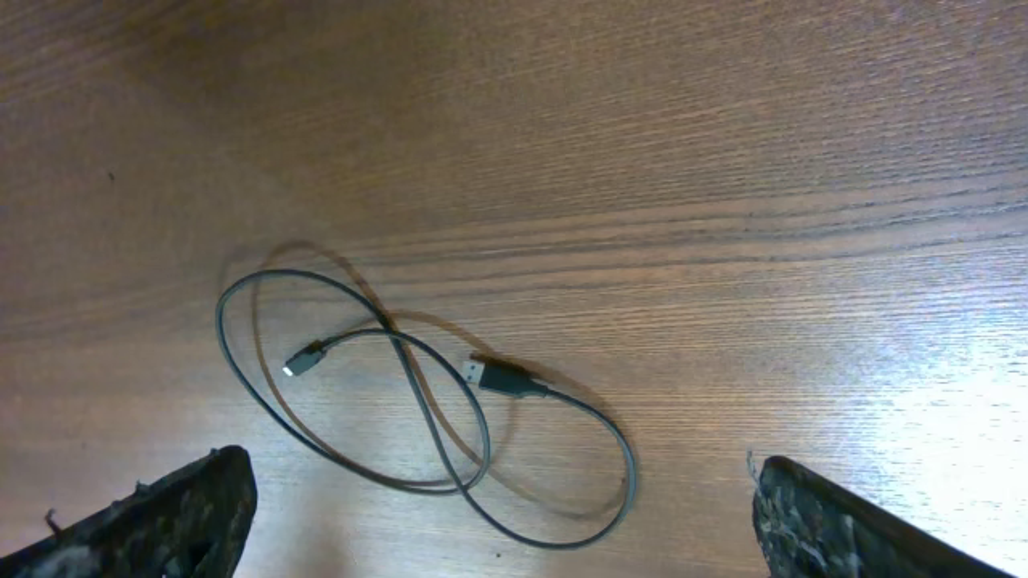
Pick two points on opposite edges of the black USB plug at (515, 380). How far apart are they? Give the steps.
Real size ≈ 4.9 cm
Edge pixels: (463, 368), (548, 389)
Size in the image = √((548 − 463)² + (389 − 368)²) = 88 px
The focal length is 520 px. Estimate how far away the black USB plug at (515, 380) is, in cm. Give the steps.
Distance = focal length × real size ÷ size in the image = 520 × 4.9 ÷ 88 = 29.0 cm
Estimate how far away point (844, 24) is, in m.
0.19
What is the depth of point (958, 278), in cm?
20.8
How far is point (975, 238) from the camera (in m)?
0.20
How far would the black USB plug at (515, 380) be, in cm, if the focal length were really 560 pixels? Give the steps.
Distance = focal length × real size ÷ size in the image = 560 × 4.9 ÷ 88 = 31.2 cm
